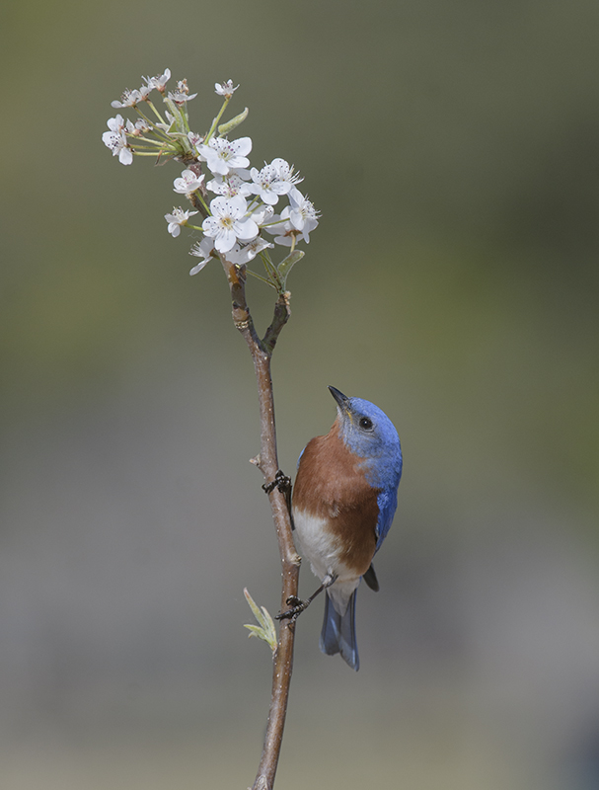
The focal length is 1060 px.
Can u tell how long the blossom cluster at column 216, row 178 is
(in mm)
approx. 103 mm
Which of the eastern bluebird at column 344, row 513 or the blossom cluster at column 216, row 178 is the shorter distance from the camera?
the blossom cluster
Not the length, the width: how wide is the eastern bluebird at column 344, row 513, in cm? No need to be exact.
approx. 6 cm
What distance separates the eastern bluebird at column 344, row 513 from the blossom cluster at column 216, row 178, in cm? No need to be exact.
approx. 24 cm
